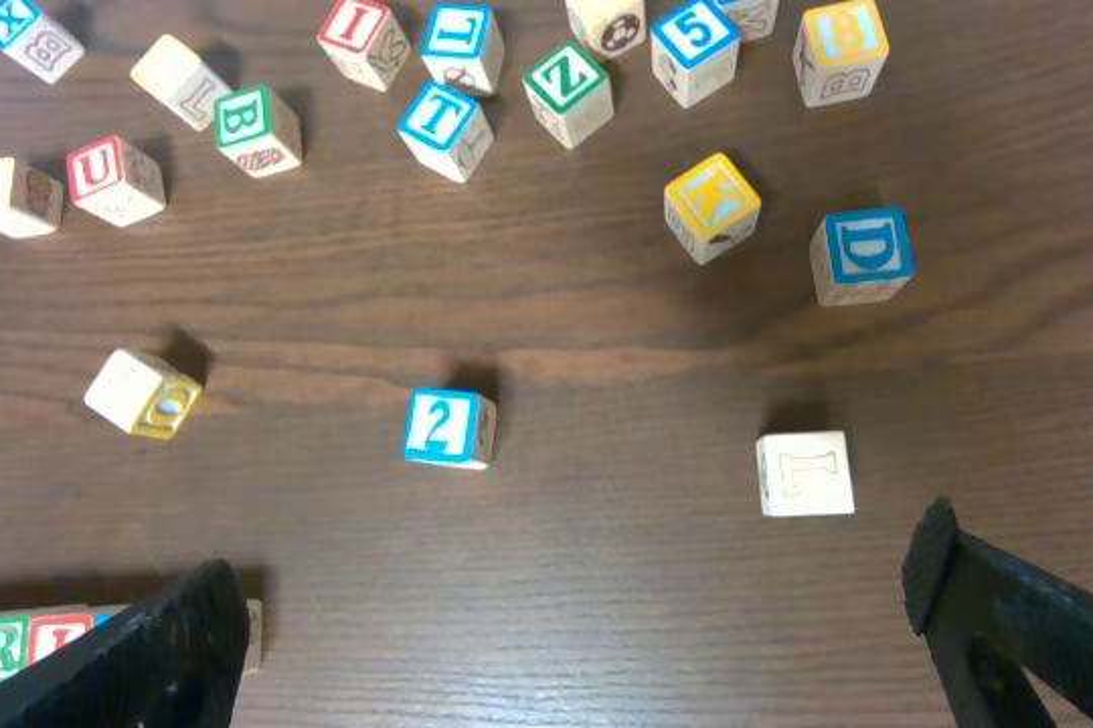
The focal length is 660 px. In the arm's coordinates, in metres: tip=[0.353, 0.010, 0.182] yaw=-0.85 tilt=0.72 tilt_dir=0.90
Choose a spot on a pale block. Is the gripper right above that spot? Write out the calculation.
Pale block: pixel (802, 462)
Spot straight below the gripper: (631, 567)
Gap right in the picture ≈ 0.067 m
Gap up in the picture ≈ 0.040 m
Picture right, in the arm's axes = (cos(yaw), sin(yaw)) = (cos(-0.85), sin(-0.85)) = (0.660, -0.751)
Picture up, in the arm's axes = (-sin(yaw), cos(yaw)) = (0.751, 0.660)
Move = gap right * picture right + gap up * picture up = 0.067 * (0.660, -0.751) + 0.040 * (0.751, 0.660) = (0.074, -0.024) m
New position = tip + move = (0.353, 0.010) + (0.074, -0.024) = (0.427, -0.014) m
Length of the move = sqrt(0.074^2 + (-0.024)^2) = 0.078 m
Lined up (within 0.02 m)? 0.078 >= 0.02, so no
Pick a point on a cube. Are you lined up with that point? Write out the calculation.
Cube: pixel (843, 47)
Spot straight below the gripper: (631, 567)
Gap right in the picture ≈ 0.097 m
Gap up in the picture ≈ 0.215 m
Picture right, in the arm's axes = (cos(yaw), sin(yaw)) = (cos(-0.85), sin(-0.85)) = (0.660, -0.751)
Picture up, in the arm's axes = (-sin(yaw), cos(yaw)) = (0.751, 0.660)
Move = gap right * picture right + gap up * picture up = 0.097 * (0.660, -0.751) + 0.215 * (0.751, 0.660) = (0.225, 0.069) m
New position = tip + move = (0.353, 0.010) + (0.225, 0.069) = (0.578, 0.079) m
Length of the move = sqrt(0.225^2 + 0.069^2) = 0.235 m
Lined up (within 0.02 m)? 0.235 >= 0.02, so no
